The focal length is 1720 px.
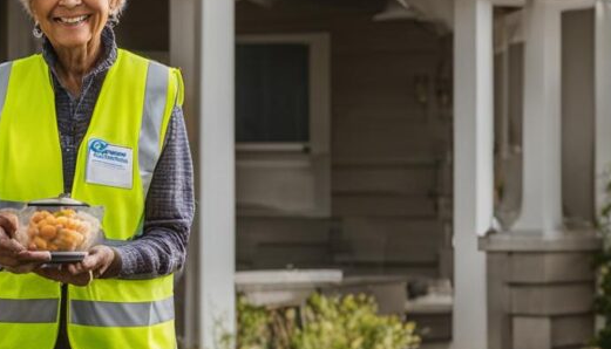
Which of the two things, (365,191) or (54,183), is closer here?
(54,183)

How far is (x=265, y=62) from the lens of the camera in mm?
13622

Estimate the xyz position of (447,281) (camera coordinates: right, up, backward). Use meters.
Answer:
(1.13, -0.86, -13.77)

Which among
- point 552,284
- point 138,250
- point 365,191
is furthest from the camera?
point 365,191

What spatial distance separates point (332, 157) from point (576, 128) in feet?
8.94

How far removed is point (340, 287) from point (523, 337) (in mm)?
1212

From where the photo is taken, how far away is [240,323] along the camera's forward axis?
9434mm

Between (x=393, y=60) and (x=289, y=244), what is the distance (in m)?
1.72

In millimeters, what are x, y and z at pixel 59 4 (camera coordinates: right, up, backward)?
(-478, 332, -3329)

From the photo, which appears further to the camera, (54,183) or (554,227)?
(554,227)

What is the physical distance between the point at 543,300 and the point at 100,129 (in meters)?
7.77

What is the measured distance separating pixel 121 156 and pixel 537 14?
319 inches

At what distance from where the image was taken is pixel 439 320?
513 inches

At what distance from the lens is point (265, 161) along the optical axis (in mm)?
13571

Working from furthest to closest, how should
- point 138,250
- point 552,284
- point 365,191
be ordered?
point 365,191 > point 552,284 > point 138,250

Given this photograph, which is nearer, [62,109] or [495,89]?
[62,109]

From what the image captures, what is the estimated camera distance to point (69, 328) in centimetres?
322

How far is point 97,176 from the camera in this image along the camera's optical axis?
3269mm

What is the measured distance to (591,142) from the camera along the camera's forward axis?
11.5m

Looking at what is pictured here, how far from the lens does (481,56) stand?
1061 centimetres

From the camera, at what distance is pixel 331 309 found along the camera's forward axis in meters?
9.29

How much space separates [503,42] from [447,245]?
8.06 feet

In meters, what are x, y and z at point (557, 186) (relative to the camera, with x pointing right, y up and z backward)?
(1.62, -0.08, -11.12)
